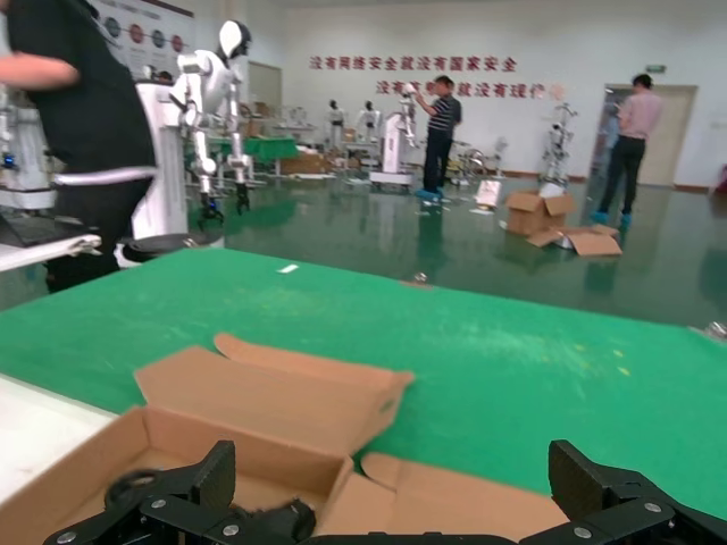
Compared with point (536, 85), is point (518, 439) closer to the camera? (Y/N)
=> Y
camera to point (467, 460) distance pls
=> About 0.47 meters.
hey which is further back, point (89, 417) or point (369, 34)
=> The more distant is point (369, 34).
